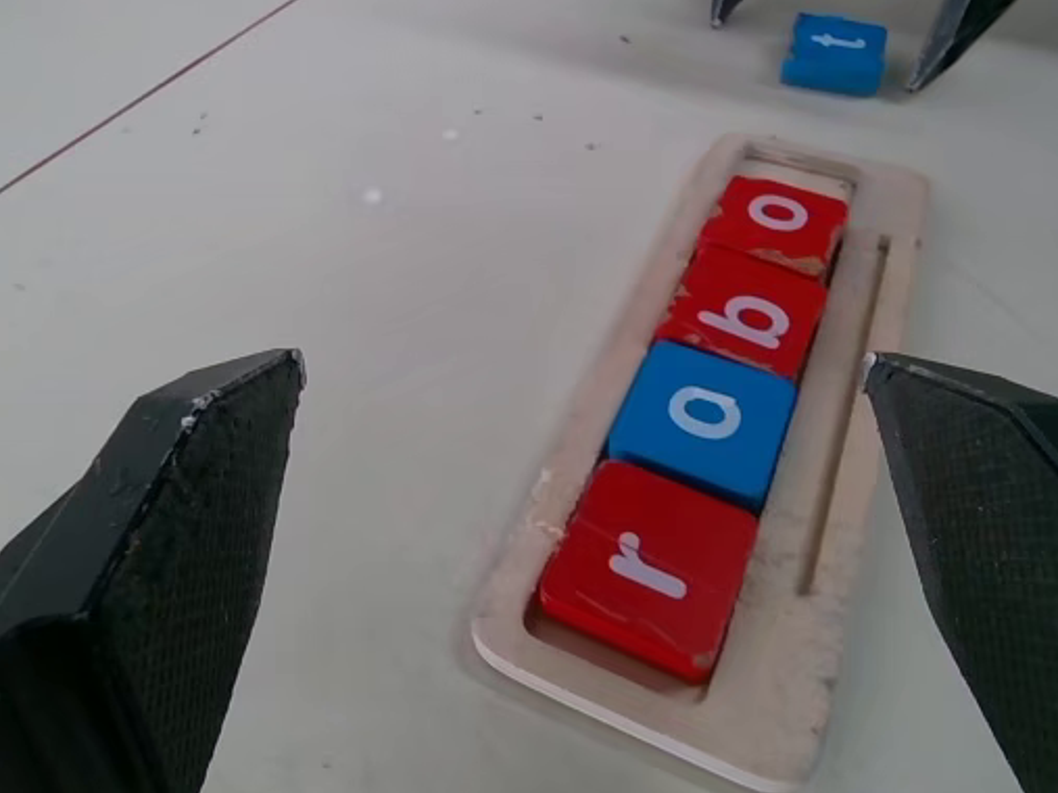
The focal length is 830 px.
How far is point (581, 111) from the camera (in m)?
0.266
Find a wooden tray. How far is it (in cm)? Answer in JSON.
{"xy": [752, 725], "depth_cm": 13.1}
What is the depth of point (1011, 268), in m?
0.212
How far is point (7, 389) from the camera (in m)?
0.185
